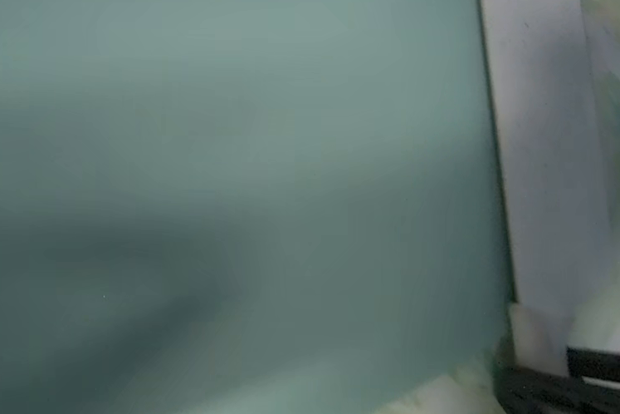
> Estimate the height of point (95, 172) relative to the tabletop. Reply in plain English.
Its height is 0 millimetres.
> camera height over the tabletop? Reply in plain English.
The camera is at 153 millimetres.
